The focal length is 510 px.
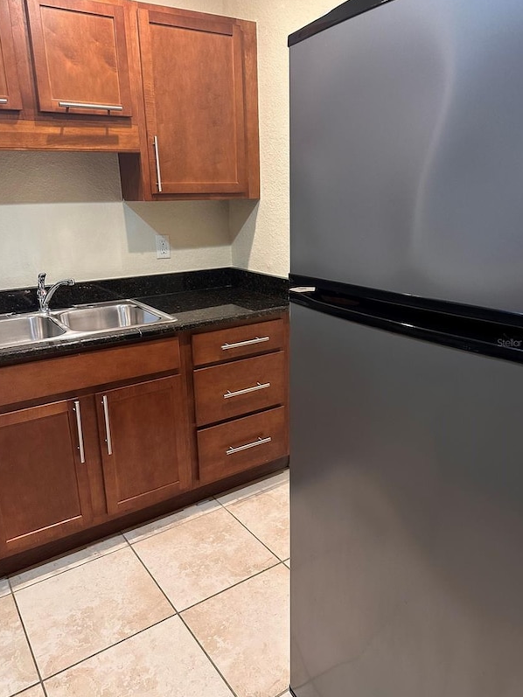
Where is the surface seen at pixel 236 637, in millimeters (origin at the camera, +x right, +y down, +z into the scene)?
(-80, 931, 1657)

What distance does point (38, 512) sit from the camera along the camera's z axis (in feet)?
6.29

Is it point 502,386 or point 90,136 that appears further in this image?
point 90,136

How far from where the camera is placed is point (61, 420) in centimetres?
189

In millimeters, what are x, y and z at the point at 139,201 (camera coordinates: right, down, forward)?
(-577, -695, 2404)

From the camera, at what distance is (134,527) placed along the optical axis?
2215 mm

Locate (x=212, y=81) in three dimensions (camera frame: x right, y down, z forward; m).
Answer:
(-0.22, -1.19, 2.25)

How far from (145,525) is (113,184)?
5.17 ft

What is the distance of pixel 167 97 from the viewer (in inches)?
84.5

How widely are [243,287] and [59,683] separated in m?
1.92

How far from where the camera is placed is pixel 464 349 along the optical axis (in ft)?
2.36

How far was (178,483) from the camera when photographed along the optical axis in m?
2.24

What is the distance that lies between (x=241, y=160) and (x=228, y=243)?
1.76 feet

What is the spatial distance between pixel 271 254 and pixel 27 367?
1.30m

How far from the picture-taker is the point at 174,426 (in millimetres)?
2164

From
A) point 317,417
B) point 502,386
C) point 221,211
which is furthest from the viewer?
point 221,211

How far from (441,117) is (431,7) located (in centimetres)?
14

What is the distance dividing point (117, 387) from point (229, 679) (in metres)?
1.05

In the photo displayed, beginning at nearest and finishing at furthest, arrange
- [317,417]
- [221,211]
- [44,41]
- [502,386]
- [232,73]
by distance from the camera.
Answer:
[502,386] < [317,417] < [44,41] < [232,73] < [221,211]

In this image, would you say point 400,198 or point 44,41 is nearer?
point 400,198

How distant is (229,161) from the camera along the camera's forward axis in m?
2.39

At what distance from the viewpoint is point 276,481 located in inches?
100

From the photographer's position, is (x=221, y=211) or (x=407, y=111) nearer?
(x=407, y=111)
